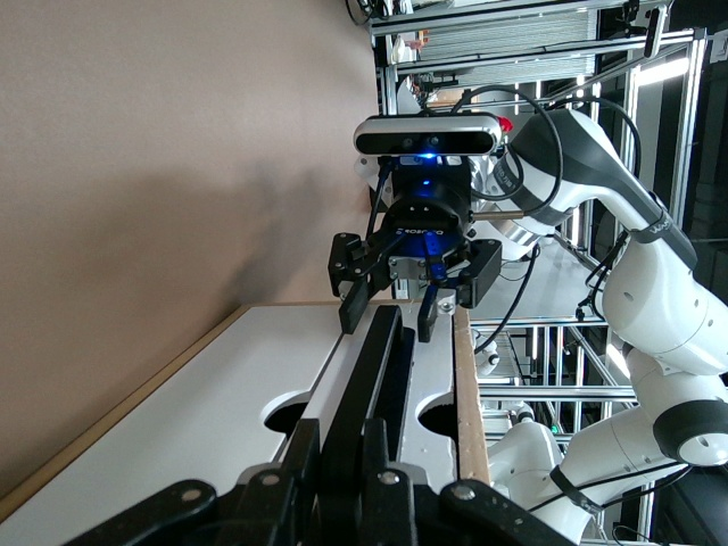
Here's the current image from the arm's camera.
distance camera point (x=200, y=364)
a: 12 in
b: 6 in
a: 12 in

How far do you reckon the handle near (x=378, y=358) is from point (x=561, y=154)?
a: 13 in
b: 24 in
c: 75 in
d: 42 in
a: 13 in

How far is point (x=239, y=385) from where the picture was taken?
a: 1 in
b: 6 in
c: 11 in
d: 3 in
c: 11 in

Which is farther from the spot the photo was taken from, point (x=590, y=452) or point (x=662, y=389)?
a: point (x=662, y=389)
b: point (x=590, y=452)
b: point (x=590, y=452)

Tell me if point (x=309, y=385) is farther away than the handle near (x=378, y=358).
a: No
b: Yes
b: Yes

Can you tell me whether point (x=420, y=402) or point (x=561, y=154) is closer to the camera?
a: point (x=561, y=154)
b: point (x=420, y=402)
b: point (x=420, y=402)

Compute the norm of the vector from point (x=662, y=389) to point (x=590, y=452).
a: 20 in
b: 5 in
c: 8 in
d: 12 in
c: 8 in

